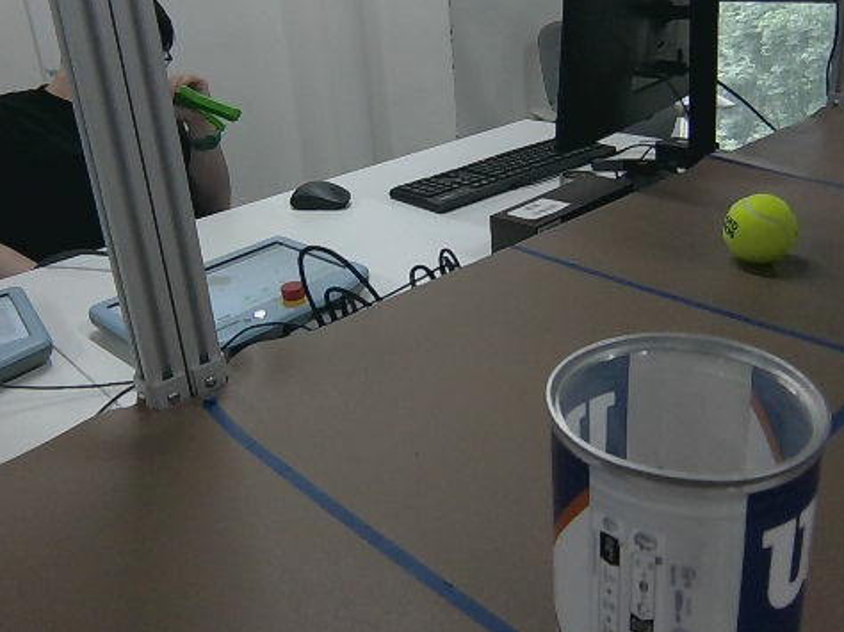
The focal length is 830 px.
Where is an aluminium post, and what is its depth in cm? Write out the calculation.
Position in the image: (111, 113)
Edge pixels: (76, 119), (172, 98)
Size in pixels = sqrt((172 - 76)^2 + (119 - 98)^2) = 98 px
True size: about 6.6 cm
Depth = focal length * true size / size in pixels = 830 * 6.6 / 98 = 55.9 cm
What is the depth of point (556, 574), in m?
0.250
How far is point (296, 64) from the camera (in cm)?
289.9
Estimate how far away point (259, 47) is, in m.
2.788
